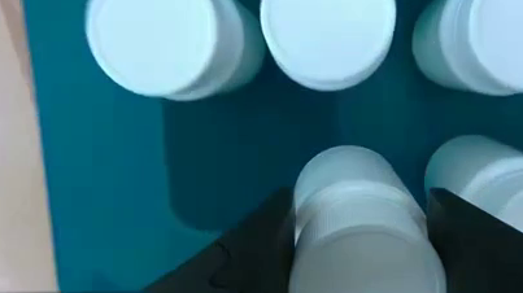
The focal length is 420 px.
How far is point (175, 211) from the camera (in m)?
0.191
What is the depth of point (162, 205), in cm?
19.0
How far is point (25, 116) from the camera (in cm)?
18.7
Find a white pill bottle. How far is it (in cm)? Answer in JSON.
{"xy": [360, 272], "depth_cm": 9.1}
